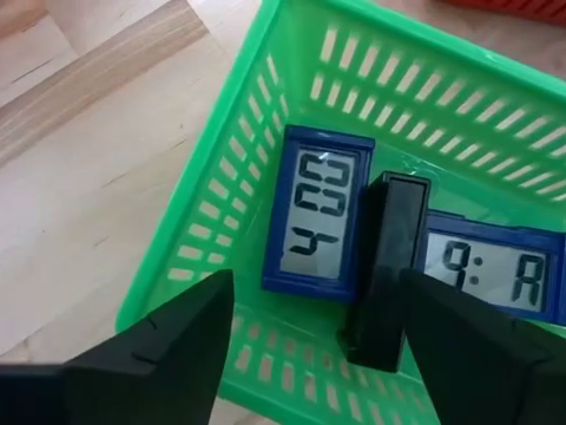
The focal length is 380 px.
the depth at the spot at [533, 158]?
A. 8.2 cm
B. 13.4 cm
B.

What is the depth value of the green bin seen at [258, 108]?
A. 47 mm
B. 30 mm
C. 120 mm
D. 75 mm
C.

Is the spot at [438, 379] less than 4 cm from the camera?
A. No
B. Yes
A.

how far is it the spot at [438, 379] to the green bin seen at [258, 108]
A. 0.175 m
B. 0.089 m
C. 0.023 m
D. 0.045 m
B.

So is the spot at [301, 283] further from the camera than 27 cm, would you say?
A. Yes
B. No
B.

